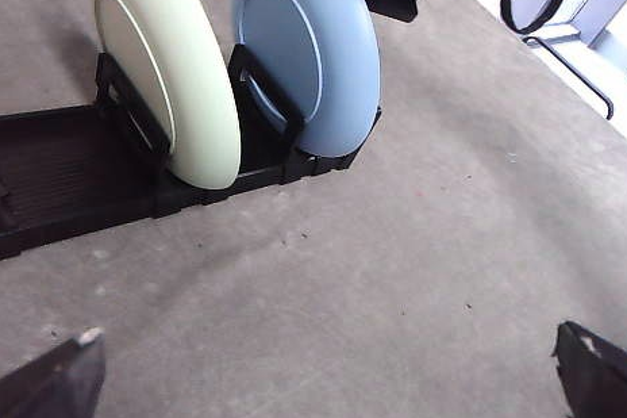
In image coordinates, is the end effector's position right of the black rack at (46, 176)? (yes/no)
Answer:
yes
Keeping the black rack at (46, 176) where it is, which way must the blue plate at (299, 7) be moved to reach it, right or left?
Answer:
left
In this photo, which way must the blue plate at (299, 7) travel vertically to reach the black rack at (46, 176): up or down?
Answer:
down
